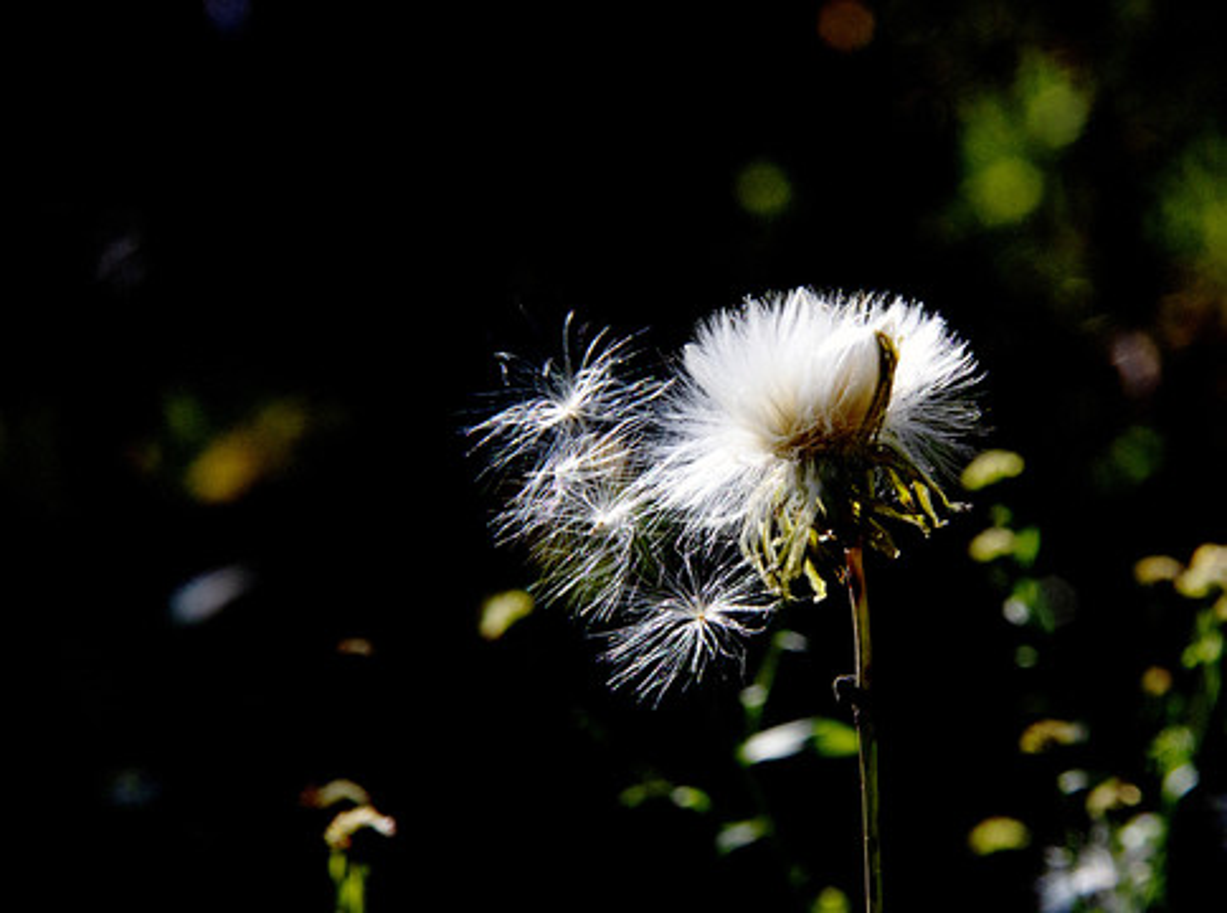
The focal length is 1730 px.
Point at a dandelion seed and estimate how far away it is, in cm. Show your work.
Location: (688, 627)
Edge pixels: (612, 678), (759, 582)
Apparent size = sqrt((759 - 612)^2 + (678 - 582)^2) = 176 px
Physical size: about 1.5 cm
Distance from the camera = focal length * physical size / apparent size = 1730 * 1.5 / 176 = 14.7 cm
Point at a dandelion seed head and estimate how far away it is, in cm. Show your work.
Location: (812, 422)
Edge pixels: (647, 485), (969, 356)
Apparent size = sqrt((969 - 647)^2 + (485 - 356)^2) = 347 px
Physical size: about 2.8 cm
Distance from the camera = focal length * physical size / apparent size = 1730 * 2.8 / 347 = 14.0 cm
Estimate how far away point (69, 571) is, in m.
0.187
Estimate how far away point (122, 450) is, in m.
0.193
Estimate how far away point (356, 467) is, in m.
0.211
